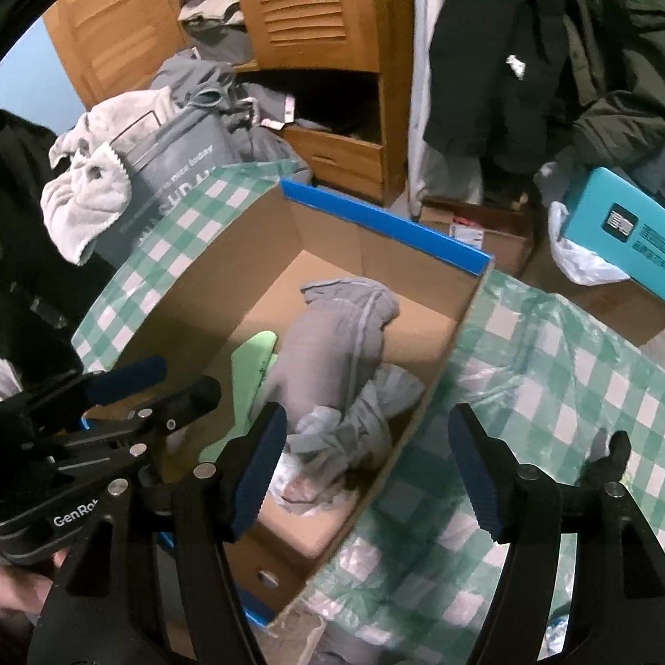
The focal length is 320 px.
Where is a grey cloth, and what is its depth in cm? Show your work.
Location: (334, 345)
Edges: (303, 416), (360, 278)
Size in the image = √((360 − 303)² + (416 − 278)²) = 149 px
True size ≈ 12.7 cm
Distance = focal length × true size / size in the image = 320 × 12.7 / 149 = 27.3 cm
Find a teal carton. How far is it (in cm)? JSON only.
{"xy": [612, 218], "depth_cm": 34.7}
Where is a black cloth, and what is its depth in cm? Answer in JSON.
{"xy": [490, 111], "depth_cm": 39.8}
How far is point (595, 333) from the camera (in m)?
0.286
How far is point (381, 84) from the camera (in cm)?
52.5
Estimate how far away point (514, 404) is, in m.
0.265
